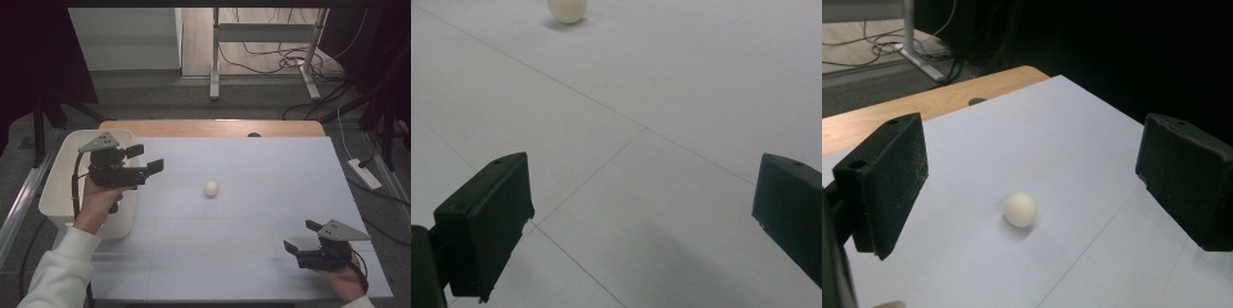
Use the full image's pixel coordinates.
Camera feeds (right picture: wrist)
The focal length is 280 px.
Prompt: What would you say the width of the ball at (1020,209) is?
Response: 3.9 cm

